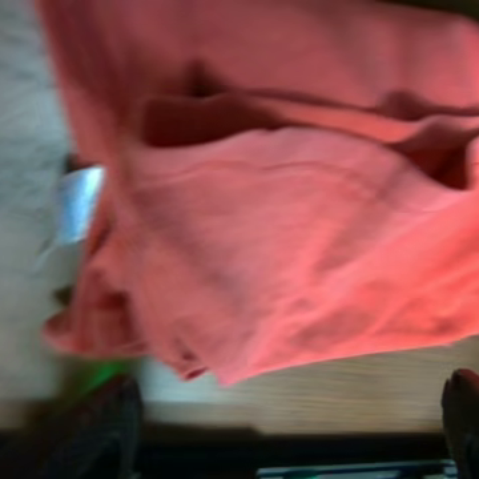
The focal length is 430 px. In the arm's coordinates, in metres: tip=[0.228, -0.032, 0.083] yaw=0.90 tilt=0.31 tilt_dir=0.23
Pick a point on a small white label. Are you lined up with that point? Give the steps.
Small white label: pixel (77, 206)
Spot straight below the gripper: (243, 230)
Offset right in the image ≈ -0.057 m
Offset up in the image ≈ -0.005 m (measured in the arm's xy plane; from this camera angle, the point appears above the landing spot)
Image right, in the arm's axes = (cos(yaw), sin(yaw)) = (cos(0.90), sin(0.90)) = (0.622, 0.783)
Image up, in the arm's axes = (-sin(yaw), cos(yaw)) = (-0.783, 0.622)
Move = offset right · image right + offset up · image up = -0.057 · (0.622, 0.783) + (-0.005) · (-0.783, 0.622) = (-0.032, -0.048) m
Target = tip + move = (0.228, -0.032) + (-0.032, -0.048) = (0.196, -0.080) m
Distance to move = √((-0.032)² + (-0.048)²) = 0.058 m
Lined up (within 0.02 m)? 0.058 ≥ 0.02, so no
